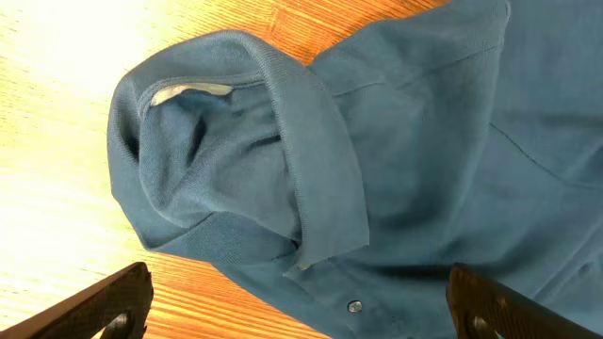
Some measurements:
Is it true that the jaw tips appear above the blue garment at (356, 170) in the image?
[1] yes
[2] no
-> 2
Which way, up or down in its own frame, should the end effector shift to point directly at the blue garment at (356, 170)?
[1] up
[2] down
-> 2
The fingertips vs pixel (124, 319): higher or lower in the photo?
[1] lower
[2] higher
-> 2
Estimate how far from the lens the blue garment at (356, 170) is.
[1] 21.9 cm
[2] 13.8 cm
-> 1
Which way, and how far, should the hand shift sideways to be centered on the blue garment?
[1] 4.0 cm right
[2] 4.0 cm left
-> 1
